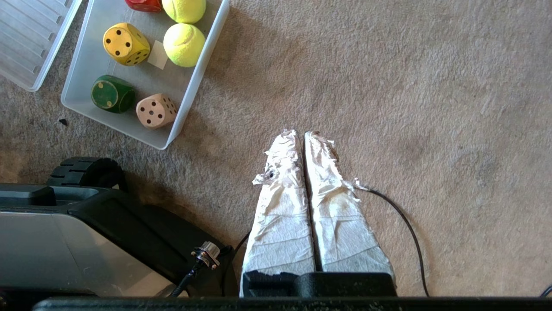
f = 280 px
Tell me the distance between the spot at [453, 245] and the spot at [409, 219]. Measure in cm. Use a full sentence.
A straight line from the spot at [453, 245] to the spot at [409, 219] would be 12.1 cm long.
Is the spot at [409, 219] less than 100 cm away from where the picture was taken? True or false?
true
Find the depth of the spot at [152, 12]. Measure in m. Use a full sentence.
Seen from the camera, the spot at [152, 12] lies at a depth of 0.472 m.
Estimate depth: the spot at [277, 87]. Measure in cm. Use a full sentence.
Along the camera's viewing axis, the spot at [277, 87] is 50.4 cm out.
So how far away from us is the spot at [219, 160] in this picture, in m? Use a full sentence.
Seen from the camera, the spot at [219, 160] lies at a depth of 0.538 m.
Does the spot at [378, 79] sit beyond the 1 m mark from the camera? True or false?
false
